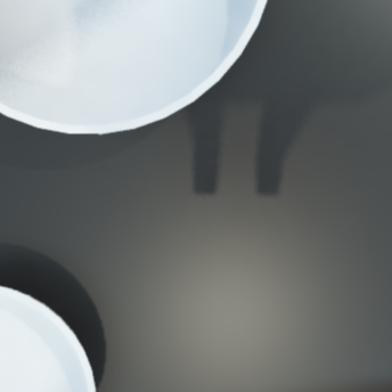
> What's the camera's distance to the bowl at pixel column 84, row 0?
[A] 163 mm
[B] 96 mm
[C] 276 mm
C
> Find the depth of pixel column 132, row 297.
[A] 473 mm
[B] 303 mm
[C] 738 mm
B
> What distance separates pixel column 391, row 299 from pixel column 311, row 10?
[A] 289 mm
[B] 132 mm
B
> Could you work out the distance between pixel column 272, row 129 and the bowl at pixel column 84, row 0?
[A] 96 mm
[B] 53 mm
A
